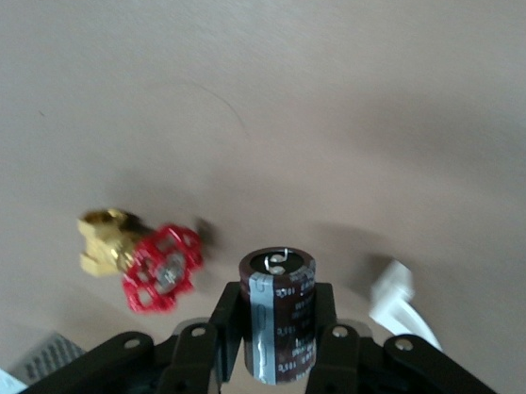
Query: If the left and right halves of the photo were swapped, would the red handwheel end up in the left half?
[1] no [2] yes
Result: [1]
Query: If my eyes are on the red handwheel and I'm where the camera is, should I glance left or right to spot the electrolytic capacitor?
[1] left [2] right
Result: [2]
